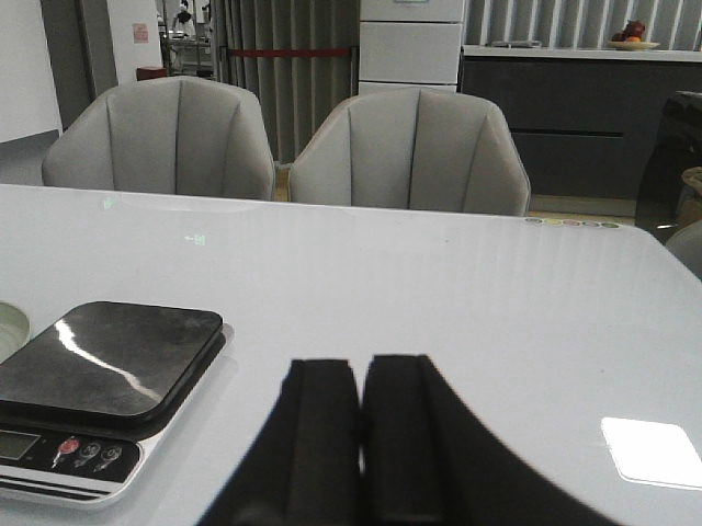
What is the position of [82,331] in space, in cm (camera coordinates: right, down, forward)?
(-21.6, 6.6, 44.3)

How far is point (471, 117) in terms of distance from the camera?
1.13m

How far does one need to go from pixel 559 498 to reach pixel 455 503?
13mm

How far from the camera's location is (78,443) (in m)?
0.34

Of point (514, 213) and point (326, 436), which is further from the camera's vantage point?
point (514, 213)

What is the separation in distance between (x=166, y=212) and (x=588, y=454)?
27.30 inches

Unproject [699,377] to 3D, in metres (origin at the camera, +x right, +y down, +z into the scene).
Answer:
(0.309, 0.112, 0.479)

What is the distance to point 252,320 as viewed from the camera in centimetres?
54.7

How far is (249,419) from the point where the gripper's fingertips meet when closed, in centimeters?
31.4

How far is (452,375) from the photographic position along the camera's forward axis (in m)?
0.47

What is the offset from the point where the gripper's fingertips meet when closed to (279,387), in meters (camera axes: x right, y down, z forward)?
(-0.059, 0.081, 0.327)

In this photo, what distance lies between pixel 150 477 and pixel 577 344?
1.289 feet

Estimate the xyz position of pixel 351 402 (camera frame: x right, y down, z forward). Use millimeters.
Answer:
(1, 27, 97)

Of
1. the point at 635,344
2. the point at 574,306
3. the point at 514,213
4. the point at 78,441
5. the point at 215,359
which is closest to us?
the point at 78,441

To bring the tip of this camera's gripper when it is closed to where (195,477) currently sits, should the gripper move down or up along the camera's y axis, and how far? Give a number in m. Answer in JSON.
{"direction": "down", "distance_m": 0.115}

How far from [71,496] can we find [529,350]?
15.27 inches

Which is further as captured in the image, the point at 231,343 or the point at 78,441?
the point at 231,343

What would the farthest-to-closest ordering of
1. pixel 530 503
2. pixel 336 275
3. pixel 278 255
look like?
pixel 278 255 > pixel 336 275 > pixel 530 503

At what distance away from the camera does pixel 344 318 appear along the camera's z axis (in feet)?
1.83

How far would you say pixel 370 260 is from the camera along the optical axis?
0.70 meters

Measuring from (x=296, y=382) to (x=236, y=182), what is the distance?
110.8cm

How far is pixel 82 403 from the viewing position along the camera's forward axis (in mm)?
360

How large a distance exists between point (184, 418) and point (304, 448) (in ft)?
1.17

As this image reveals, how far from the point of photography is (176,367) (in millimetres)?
399

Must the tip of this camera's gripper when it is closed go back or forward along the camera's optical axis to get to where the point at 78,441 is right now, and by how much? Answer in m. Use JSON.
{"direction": "forward", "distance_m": 0.229}

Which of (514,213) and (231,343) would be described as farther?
(514,213)

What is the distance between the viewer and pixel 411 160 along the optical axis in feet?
3.91
